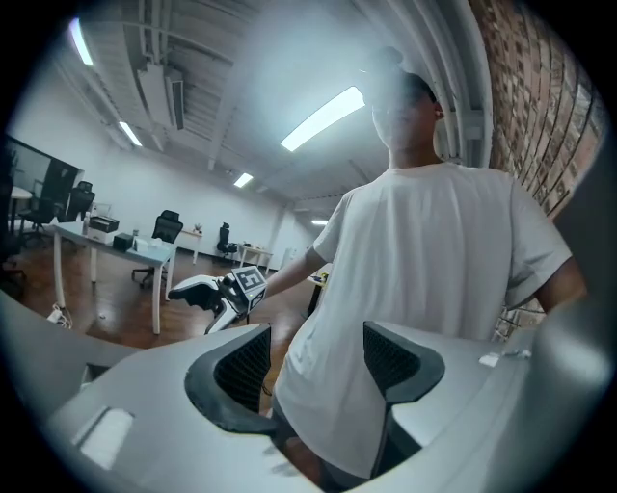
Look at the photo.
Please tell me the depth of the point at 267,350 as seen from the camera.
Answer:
Roughly 94 mm.
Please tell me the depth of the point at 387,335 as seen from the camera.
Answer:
Roughly 80 mm.
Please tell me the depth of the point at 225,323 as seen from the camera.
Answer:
Roughly 235 mm.
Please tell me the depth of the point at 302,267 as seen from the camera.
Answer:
Roughly 457 mm.
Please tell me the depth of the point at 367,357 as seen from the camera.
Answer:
Roughly 96 mm.
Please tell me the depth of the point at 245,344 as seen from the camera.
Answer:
Roughly 72 mm.
